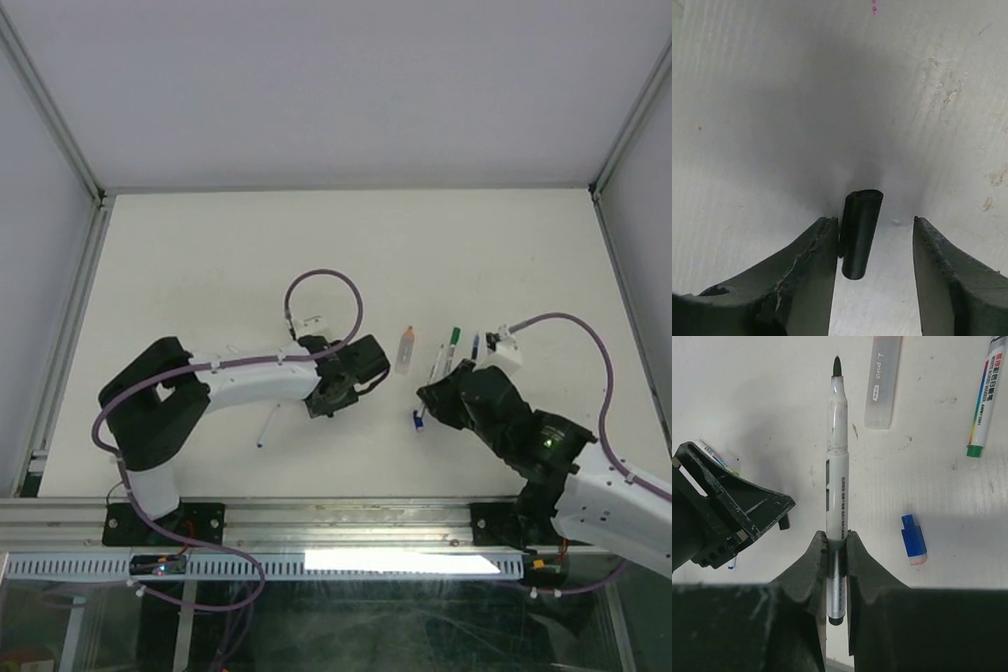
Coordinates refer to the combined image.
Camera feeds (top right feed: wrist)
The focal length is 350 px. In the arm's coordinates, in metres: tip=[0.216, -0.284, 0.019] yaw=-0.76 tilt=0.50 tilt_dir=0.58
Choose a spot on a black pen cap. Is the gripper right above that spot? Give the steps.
Black pen cap: pixel (861, 233)
Going straight down, the gripper lands at: (874, 225)
Gap right in the picture: about -0.006 m
Gap up in the picture: about -0.001 m
Picture right, in the arm's axes = (cos(yaw), sin(yaw)) = (cos(-0.76), sin(-0.76)) = (0.725, -0.689)
Picture up, in the arm's axes = (-sin(yaw), cos(yaw)) = (0.689, 0.725)
Move = gap right * picture right + gap up * picture up = -0.006 * (0.725, -0.689) + (-0.001) * (0.689, 0.725) = (-0.005, 0.003) m
Target = tip + move = (0.216, -0.284) + (-0.005, 0.003) = (0.211, -0.281) m
Distance to move = sqrt((-0.005)^2 + 0.003^2) = 0.006 m
Lined up (within 0.02 m)? 0.006 < 0.02, so yes
